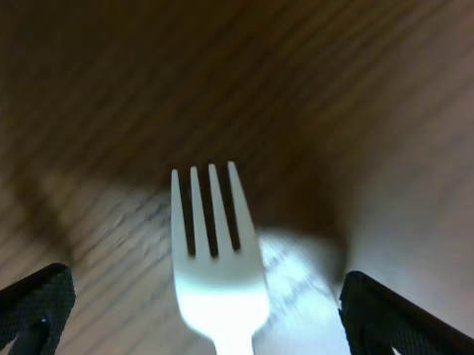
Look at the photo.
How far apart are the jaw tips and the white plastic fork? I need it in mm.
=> 10 millimetres
